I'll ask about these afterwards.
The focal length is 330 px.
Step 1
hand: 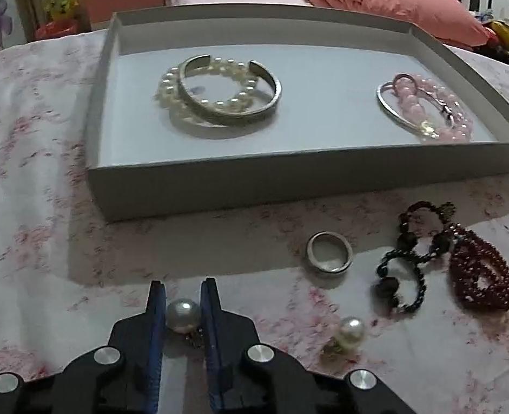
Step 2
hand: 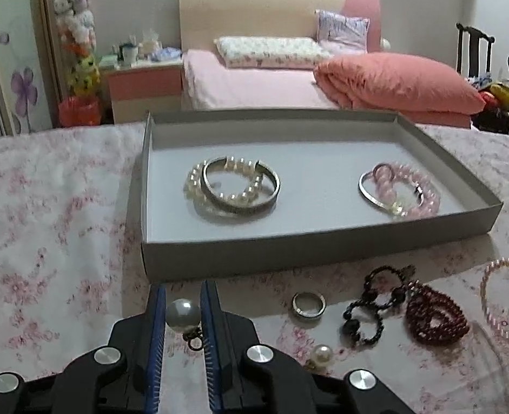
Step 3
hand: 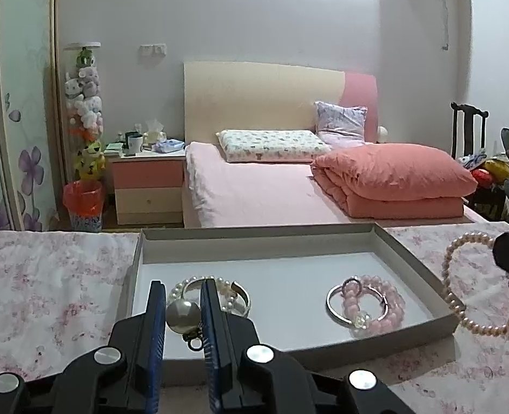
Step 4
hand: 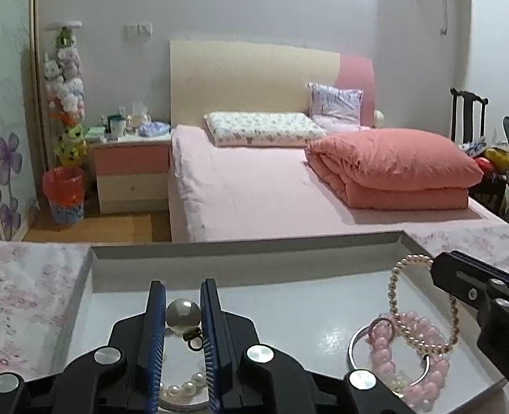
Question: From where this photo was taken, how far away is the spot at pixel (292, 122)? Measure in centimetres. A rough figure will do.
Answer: 195 cm

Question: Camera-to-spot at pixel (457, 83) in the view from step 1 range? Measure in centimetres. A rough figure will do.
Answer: 28 cm

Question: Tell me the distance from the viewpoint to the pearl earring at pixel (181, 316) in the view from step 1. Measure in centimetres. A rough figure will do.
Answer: 11 cm

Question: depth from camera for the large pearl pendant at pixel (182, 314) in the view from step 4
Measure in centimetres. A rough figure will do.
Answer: 12 cm

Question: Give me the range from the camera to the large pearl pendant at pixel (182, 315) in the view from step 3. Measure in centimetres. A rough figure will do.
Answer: 12 cm

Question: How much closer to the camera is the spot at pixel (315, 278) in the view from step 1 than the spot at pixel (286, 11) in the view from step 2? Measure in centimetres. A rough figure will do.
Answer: 182 cm

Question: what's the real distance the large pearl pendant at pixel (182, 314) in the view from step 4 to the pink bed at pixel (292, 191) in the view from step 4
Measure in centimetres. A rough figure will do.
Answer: 120 cm

